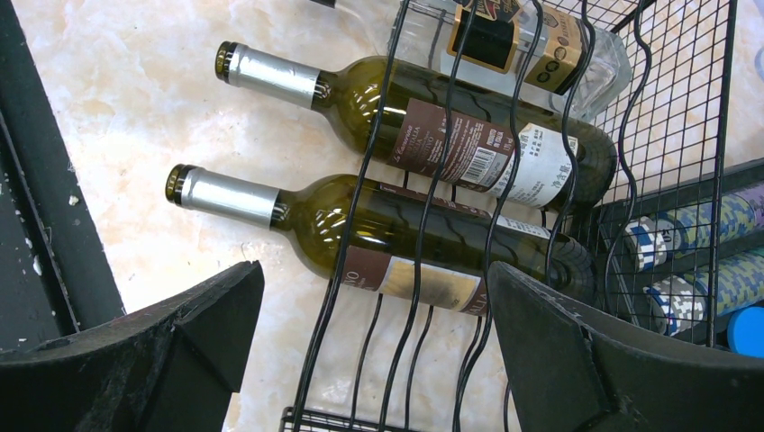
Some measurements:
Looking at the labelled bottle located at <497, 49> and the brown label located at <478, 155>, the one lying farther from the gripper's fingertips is the labelled bottle.
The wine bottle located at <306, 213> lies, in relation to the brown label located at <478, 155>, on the left side of it in the image.
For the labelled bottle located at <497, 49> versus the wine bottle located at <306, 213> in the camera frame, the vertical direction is up.
